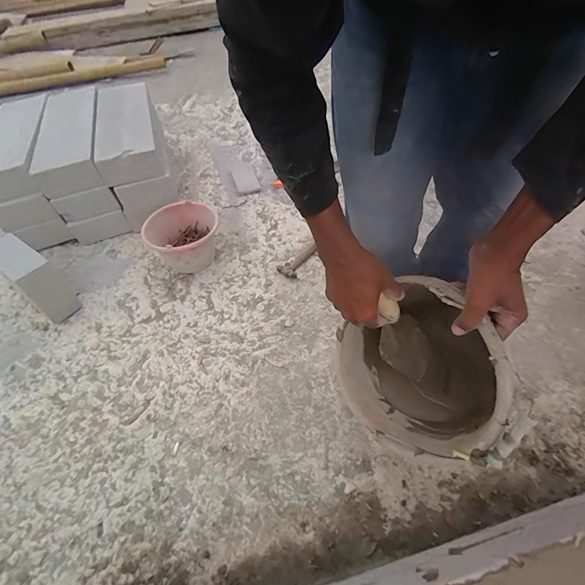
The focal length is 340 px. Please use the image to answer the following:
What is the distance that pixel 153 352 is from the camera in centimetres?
102.7

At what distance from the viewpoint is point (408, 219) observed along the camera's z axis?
60.0 cm

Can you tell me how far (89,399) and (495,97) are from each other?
1103 mm

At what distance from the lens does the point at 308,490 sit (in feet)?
2.558

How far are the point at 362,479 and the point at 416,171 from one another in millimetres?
665

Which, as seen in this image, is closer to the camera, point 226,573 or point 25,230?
point 226,573

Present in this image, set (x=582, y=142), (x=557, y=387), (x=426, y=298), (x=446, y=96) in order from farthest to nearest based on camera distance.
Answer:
(x=557, y=387) → (x=426, y=298) → (x=446, y=96) → (x=582, y=142)

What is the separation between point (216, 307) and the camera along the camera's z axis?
3.668 feet

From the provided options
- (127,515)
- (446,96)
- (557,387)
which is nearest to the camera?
(446,96)

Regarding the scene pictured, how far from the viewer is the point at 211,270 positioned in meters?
1.219

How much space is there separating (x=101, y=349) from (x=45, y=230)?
1.870 ft

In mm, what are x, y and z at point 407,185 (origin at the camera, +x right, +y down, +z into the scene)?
(184, -172, 548)

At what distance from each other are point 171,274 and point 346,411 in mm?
760

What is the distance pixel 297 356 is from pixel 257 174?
0.922 meters

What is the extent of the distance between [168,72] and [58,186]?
1731 mm

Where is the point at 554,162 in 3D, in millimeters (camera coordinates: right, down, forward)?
(275, -137, 360)

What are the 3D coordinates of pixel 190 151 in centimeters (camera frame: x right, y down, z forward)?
(-51.0, -70.4, 171.5)

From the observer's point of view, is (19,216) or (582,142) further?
(19,216)

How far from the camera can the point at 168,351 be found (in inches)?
40.33

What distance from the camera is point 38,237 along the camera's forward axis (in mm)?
1266

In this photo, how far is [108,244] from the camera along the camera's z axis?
52.23 inches

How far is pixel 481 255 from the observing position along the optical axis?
424 mm

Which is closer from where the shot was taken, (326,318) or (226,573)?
(226,573)
